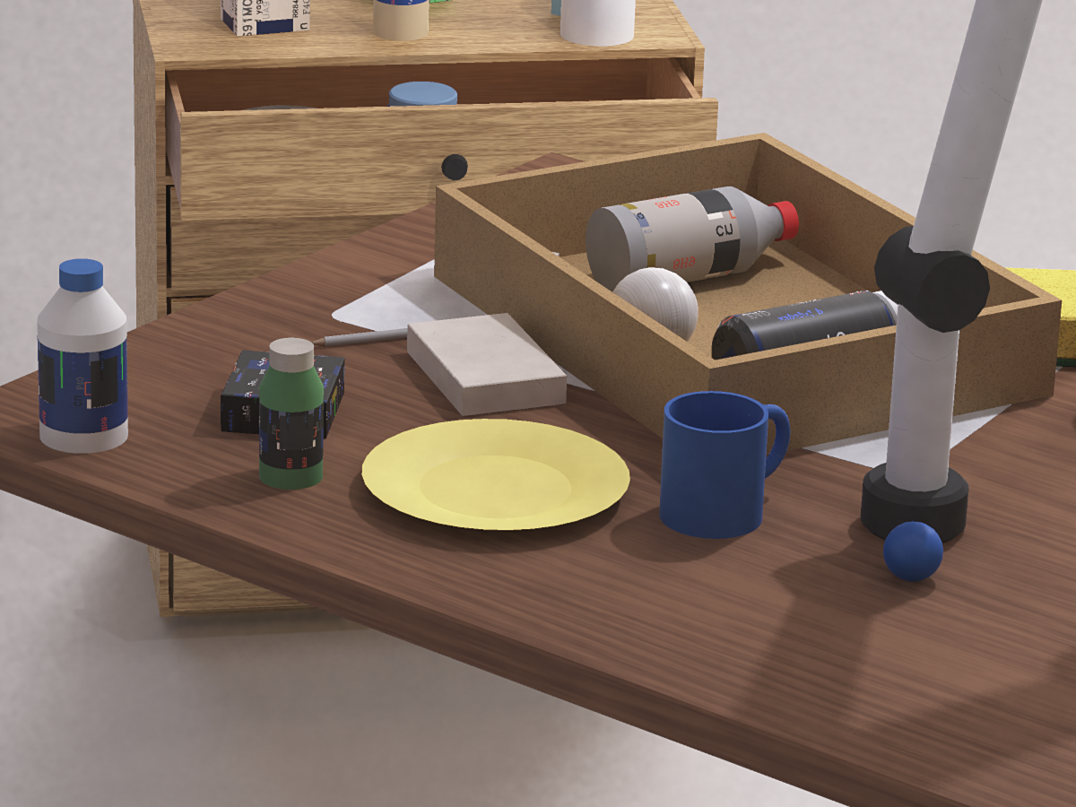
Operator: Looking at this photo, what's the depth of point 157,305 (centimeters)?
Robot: 416
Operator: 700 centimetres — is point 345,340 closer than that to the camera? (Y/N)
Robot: Y
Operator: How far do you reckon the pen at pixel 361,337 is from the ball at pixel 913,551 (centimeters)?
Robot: 54
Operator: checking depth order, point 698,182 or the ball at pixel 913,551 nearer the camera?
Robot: ball at pixel 913,551
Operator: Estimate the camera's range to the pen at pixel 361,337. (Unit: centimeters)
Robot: 285
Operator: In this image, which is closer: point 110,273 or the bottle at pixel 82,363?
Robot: bottle at pixel 82,363
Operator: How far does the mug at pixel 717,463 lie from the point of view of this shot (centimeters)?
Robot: 254
